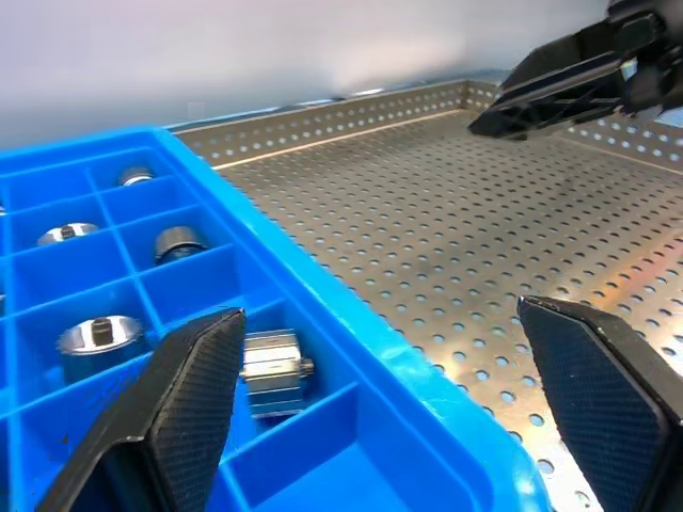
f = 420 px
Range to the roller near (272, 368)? 17.6 cm
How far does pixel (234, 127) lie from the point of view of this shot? 48.3 cm
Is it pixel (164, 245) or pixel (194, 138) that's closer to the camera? pixel (164, 245)
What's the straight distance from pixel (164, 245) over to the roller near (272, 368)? 11.3 cm
